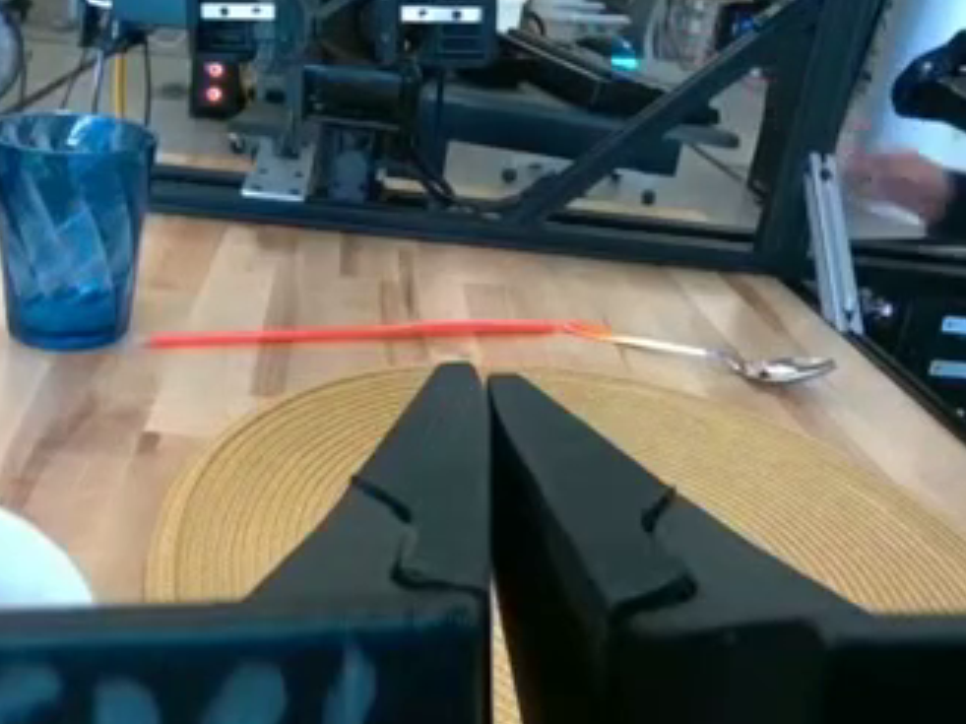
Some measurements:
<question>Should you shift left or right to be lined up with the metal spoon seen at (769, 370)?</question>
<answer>right</answer>
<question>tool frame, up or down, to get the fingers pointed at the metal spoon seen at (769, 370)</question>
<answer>down</answer>
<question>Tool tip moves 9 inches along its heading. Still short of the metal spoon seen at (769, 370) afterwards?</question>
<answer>yep</answer>
